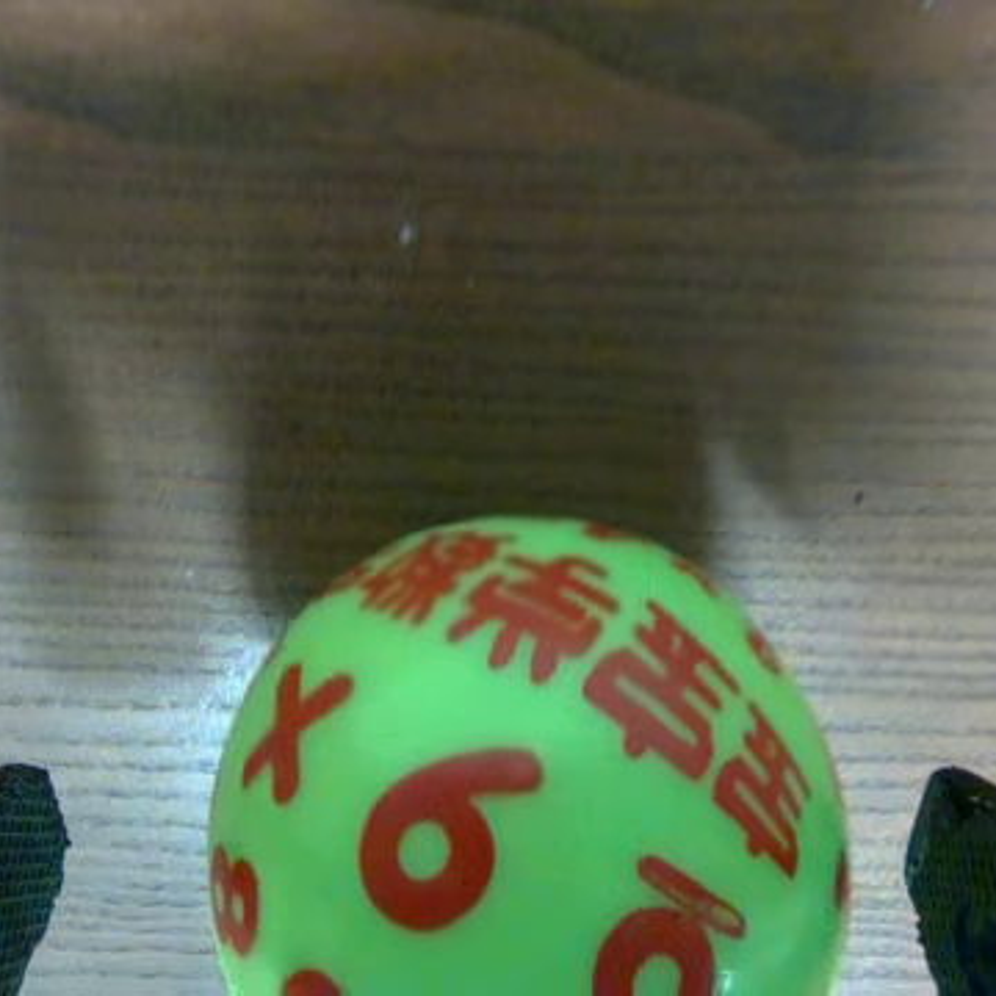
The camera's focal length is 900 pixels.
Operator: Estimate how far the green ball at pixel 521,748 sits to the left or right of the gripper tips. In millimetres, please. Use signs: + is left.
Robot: -5
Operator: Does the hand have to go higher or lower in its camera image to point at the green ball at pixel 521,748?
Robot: up
